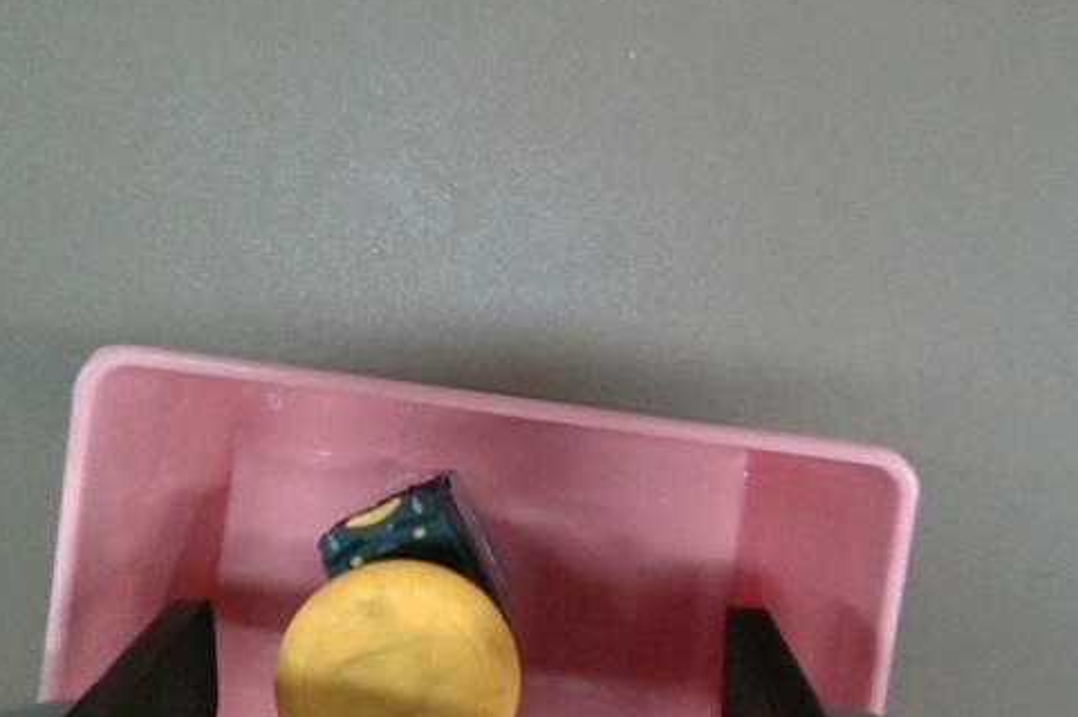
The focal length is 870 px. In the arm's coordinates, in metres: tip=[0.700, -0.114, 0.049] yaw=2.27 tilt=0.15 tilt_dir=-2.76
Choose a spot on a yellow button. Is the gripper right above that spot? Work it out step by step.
Yellow button: at (397, 673)
Going straight down, the gripper lands at: (477, 628)
Offset right in the image ≈ -0.012 m
Offset up in the image ≈ 0.002 m
Image right, in the arm's axes = (cos(yaw), sin(yaw)) = (cos(2.27), sin(2.27)) = (-0.644, 0.765)
Image up, in the arm's axes = (-sin(yaw), cos(yaw)) = (-0.765, -0.644)
Move = offset right * image right + offset up * image up = -0.012 * (-0.644, 0.765) + 0.002 * (-0.765, -0.644) = (0.006, -0.010) m
Target = tip + move = (0.700, -0.114) + (0.006, -0.010) = (0.706, -0.124) m
Distance to move = sqrt(0.006^2 + (-0.010)^2) = 0.012 m
Lined up (within 0.02 m)? 0.012 < 0.02, so yes
